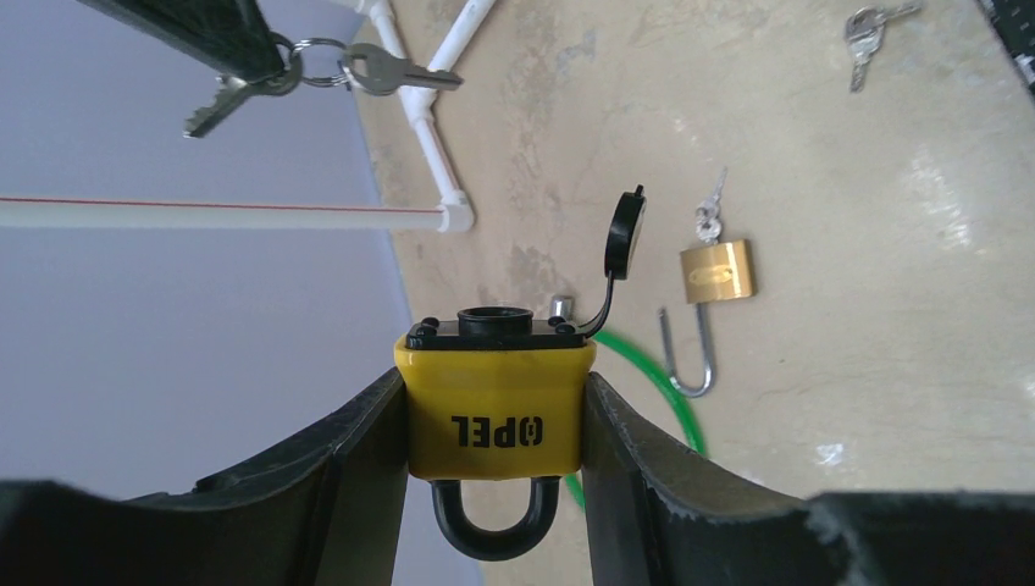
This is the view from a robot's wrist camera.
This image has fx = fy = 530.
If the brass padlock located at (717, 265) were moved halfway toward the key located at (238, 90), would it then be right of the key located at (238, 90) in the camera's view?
yes
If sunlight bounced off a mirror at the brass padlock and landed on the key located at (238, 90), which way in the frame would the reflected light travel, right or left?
left
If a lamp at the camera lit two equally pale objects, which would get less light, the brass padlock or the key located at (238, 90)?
the brass padlock
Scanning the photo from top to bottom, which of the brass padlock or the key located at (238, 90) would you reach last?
the brass padlock
